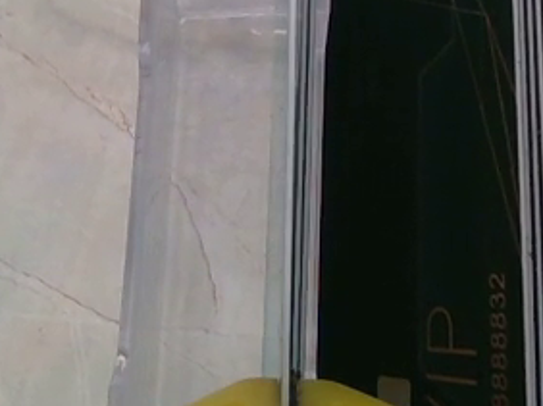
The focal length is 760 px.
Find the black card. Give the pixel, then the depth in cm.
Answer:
(413, 156), 9.9 cm

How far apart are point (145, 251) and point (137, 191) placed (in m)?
0.014

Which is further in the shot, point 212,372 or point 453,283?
point 212,372

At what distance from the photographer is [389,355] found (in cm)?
9.9

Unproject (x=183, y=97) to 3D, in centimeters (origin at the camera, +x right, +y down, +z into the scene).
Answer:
(-2.0, -2.5, 17.4)

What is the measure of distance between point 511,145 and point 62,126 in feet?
0.410

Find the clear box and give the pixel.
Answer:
(210, 156)

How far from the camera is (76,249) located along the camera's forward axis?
17.6cm

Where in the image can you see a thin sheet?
[291, 156]

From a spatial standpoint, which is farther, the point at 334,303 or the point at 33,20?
the point at 33,20

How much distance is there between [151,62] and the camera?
0.585ft

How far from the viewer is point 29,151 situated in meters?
0.184

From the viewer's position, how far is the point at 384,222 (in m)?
0.102

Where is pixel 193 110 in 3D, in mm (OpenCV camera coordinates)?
(-18, -21, 172)

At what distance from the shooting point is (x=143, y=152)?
17.5cm

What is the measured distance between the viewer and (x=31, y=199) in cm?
18.2

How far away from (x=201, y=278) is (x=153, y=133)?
0.117 ft

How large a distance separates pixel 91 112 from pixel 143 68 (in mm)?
17

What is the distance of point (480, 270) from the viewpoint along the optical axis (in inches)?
3.45

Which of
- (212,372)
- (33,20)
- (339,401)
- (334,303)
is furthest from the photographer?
(33,20)
